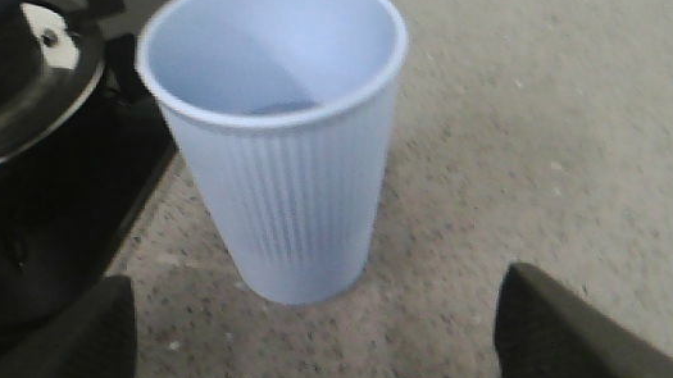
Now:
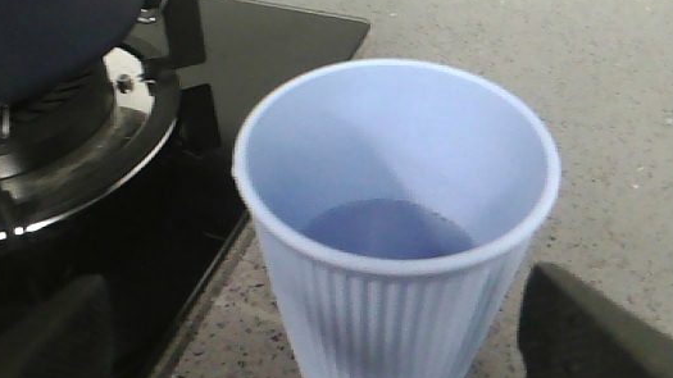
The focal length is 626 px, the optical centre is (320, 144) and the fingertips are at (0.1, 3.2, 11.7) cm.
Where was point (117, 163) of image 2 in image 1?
[52, 106]
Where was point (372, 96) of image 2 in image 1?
[257, 5]
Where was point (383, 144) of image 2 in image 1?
[275, 48]
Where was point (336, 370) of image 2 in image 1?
[253, 237]
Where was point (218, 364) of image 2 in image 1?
[161, 263]
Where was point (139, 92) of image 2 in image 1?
[64, 46]
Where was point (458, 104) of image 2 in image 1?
[332, 4]
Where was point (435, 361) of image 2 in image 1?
[330, 215]
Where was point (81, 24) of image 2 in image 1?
out of view
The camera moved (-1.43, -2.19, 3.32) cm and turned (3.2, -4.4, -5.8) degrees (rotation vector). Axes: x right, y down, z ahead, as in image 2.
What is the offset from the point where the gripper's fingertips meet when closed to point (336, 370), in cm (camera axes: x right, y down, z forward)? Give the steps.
Same point in image 1: (253, 237)
Lens distortion: small
Without the rotation = (253, 237) rotated by (-3.2, 4.4, 5.8) degrees = (290, 267)
Disparity in y = 267 − 370 = -103 px
Pixels from centre = 267 − 144 = 123 px
Depth = (focal length × move down − pixels from centre × move ahead) ÷ disparity = (626 × (-2.19) − 123 × 3.32) ÷ (-103) = (-1370.94 − 408.36) ÷ (-103) = -1779.3 ÷ (-103) = 17.3 cm
Right of the camera = (x − centre x) × depth ÷ focal length = (336 − 320) × 17.3 ÷ 626 = 0.4 cm
Down from the camera = (y − centre y) × depth ÷ focal length = (370 − 144) × 17.3 ÷ 626 = 6.2 cm
Offset = (right, down, depth) − fingertips = (0.4, 6.2, 17.3) − (0.1, 3.2, 11.7) = (0.3, 3.0, 5.6) cm
Would closing now pinch that exact spot? no
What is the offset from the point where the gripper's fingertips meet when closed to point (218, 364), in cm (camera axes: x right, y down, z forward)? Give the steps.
Same point in image 1: (161, 263)
Lens distortion: small
Without the rotation = (161, 263) rotated by (-3.2, 4.4, 5.8) degrees = (197, 283)
Disparity in y = 283 − 364 = -81 px
Pixels from centre = 283 − 144 = 139 px
Depth = (focal length × move down − pixels from centre × move ahead) ÷ disparity = (626 × (-2.19) − 139 × 3.32) ÷ (-81) = (-1370.94 − 461.48) ÷ (-81) = -1832.42 ÷ (-81) = 22.6 cm
Right of the camera = (x − centre x) × depth ÷ focal length = (218 − 320) × 22.6 ÷ 626 = -3.7 cm
Down from the camera = (y − centre y) × depth ÷ focal length = (364 − 144) × 22.6 ÷ 626 = 7.9 cm
Offset = (right, down, depth) − fingertips = (-3.7, 7.9, 22.6) − (0.1, 3.2, 11.7) = (-3.8, 4.7, 10.9) cm
Would closing now pinch that exact spot? no
